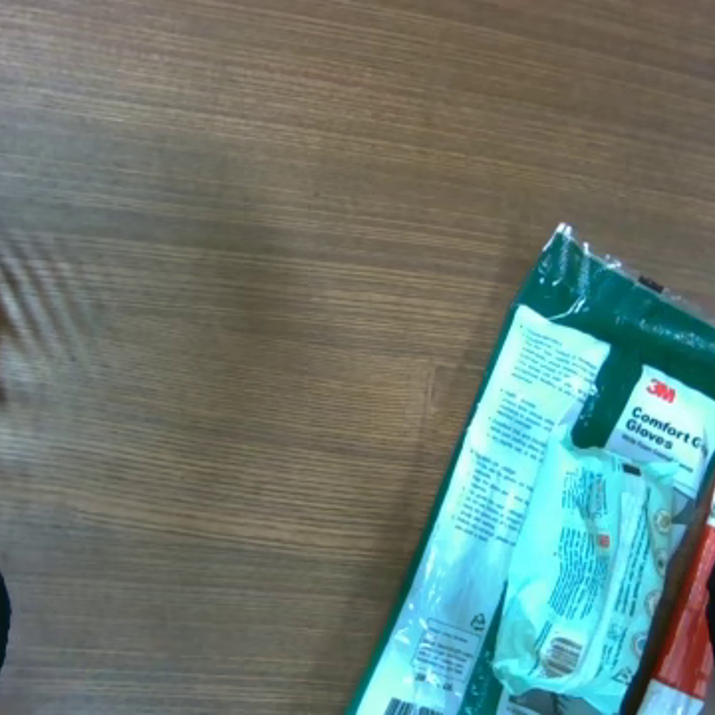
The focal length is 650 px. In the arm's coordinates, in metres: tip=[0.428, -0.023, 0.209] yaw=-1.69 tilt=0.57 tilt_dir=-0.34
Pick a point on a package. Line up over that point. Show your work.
Package: pixel (602, 344)
Where the gripper would land: (304, 474)
Offset right in the image: about 0.148 m
Offset up in the image: about 0.065 m
Image right, in the arm's axes = (cos(yaw), sin(yaw)) = (cos(-1.69), sin(-1.69)) = (-0.119, -0.993)
Image up, in the arm's axes = (-sin(yaw), cos(yaw)) = (0.993, -0.119)
Move = offset right * image right + offset up * image up = 0.148 * (-0.119, -0.993) + 0.065 * (0.993, -0.119) = (0.047, -0.155) m
Goal = tip + move = (0.428, -0.023) + (0.047, -0.155) = (0.475, -0.178) m
Length of the move = sqrt(0.047^2 + (-0.155)^2) = 0.162 m
Lined up to begin with (within 0.02 m)? 0.162 >= 0.02, so no
